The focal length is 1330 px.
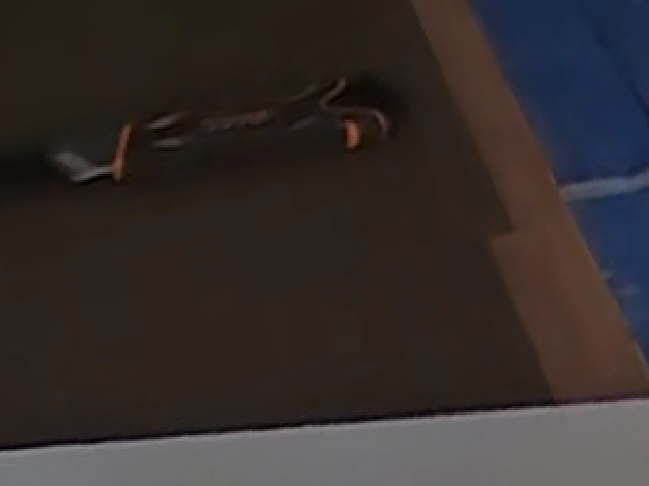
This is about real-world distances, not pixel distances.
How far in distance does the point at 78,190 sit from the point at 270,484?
0.628 feet

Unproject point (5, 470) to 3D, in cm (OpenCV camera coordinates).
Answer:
(-13.5, 9.6, 55.2)

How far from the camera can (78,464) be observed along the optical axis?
55.7 cm

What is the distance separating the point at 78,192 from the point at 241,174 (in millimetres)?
84

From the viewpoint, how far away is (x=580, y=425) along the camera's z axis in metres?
0.594

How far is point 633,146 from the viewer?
1617 mm

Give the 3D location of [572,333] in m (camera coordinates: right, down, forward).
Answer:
(0.126, 0.046, 0.674)

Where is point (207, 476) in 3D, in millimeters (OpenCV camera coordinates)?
(-50, 100, 565)

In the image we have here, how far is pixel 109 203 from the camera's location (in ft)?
2.181

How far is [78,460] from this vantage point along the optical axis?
1.825ft

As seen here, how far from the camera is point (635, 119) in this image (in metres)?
1.624

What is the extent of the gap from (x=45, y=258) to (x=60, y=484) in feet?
0.436

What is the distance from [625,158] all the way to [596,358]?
3.224ft

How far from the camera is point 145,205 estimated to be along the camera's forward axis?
668mm

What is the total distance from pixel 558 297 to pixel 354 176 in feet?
0.409

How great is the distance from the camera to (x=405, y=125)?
72.2 cm

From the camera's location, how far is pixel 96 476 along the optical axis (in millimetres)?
561
